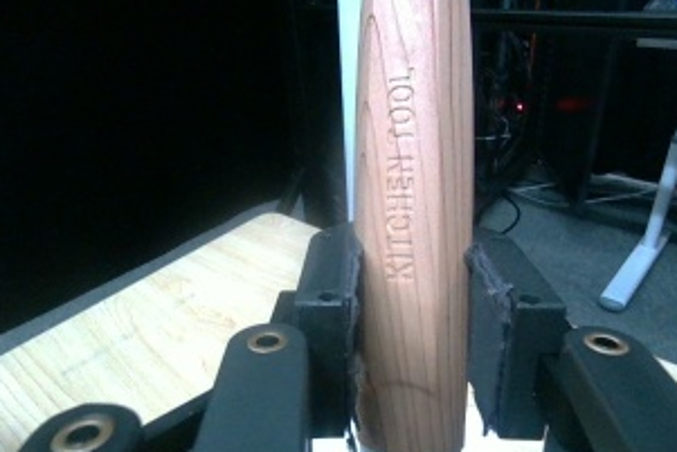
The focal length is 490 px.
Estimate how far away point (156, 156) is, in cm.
129.4
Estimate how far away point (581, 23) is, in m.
0.93
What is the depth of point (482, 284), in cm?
8.4
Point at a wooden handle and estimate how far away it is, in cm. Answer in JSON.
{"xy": [414, 93], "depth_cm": 8.7}
